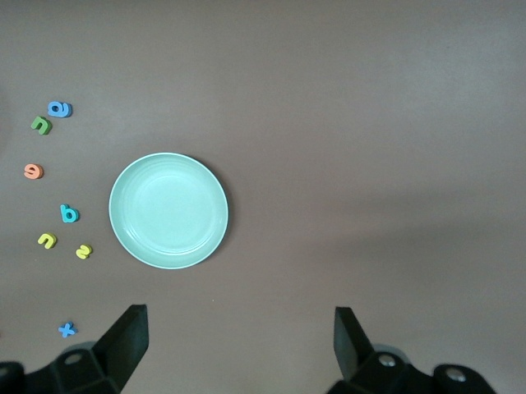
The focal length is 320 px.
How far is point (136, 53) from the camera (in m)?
0.51
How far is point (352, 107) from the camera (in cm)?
52.2
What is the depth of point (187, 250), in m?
0.56
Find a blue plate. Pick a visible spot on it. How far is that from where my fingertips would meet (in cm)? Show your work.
Where the fingertips would meet: at (244, 313), depth ~ 16.4 cm
Blue plate: at (168, 207), depth ~ 54.7 cm
Forward = object depth - fingertip depth = 54.7 - 16.4 = 38.3 cm
Right of the fingertips ~ -15.5 cm
Down from the fingertips ~ -4.4 cm
Distance = sqrt(forward**2 + right**2 + down**2) = sqrt(38.3**2 + (-15.5)**2 + (-4.4)**2) = 41.6 cm
